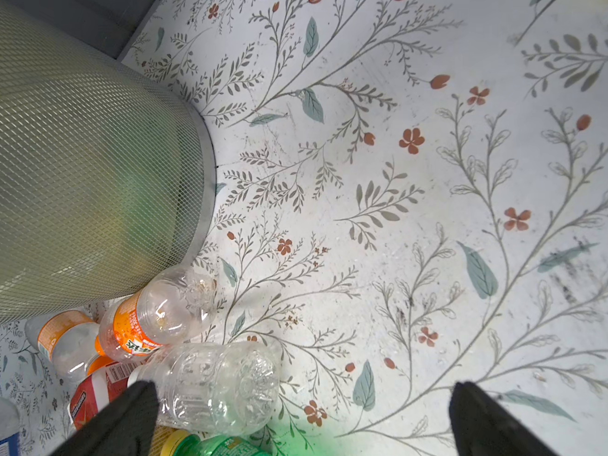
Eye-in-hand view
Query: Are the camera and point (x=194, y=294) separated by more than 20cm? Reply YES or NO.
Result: YES.
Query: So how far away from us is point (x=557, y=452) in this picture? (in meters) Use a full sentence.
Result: The distance between the lens and point (x=557, y=452) is 0.171m.
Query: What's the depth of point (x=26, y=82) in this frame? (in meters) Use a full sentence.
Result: Point (x=26, y=82) sits 0.190m from the camera.
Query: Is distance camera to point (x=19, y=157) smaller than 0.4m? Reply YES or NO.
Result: YES.
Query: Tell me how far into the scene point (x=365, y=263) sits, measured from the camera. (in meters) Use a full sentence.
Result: The depth of point (x=365, y=263) is 0.232m.
